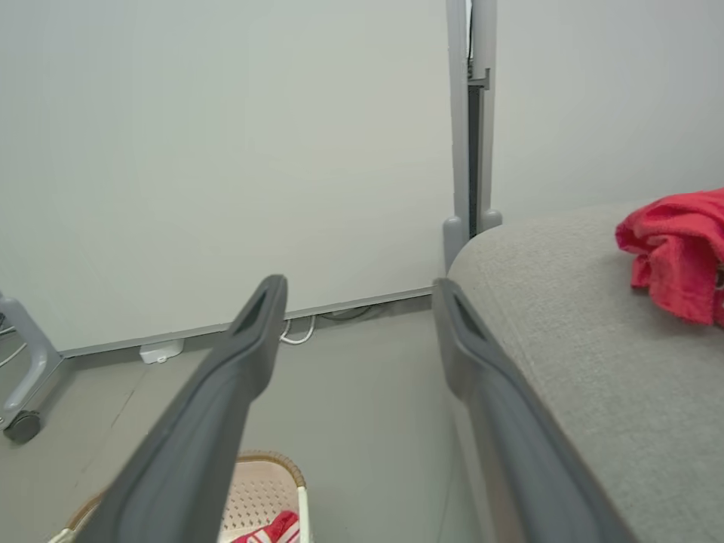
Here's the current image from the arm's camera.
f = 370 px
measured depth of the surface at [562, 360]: 271 mm
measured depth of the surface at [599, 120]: 647 mm
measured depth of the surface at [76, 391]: 827 mm
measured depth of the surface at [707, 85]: 613 mm
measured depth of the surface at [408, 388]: 701 mm
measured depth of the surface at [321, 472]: 584 mm
